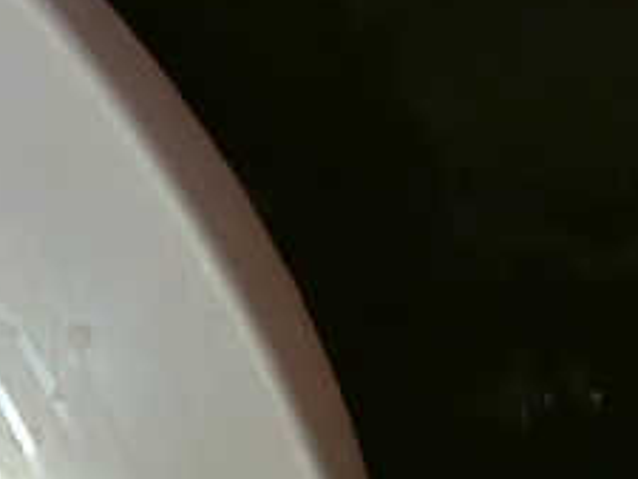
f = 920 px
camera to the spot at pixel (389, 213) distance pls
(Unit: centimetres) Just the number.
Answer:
8.5
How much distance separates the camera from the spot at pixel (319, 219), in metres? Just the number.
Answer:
0.088
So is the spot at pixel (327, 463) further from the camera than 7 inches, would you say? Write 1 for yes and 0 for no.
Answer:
0
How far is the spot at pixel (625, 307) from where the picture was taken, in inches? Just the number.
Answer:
3.1
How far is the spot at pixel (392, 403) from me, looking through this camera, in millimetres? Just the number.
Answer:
91
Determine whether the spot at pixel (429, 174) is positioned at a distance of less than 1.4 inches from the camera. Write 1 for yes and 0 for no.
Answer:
0
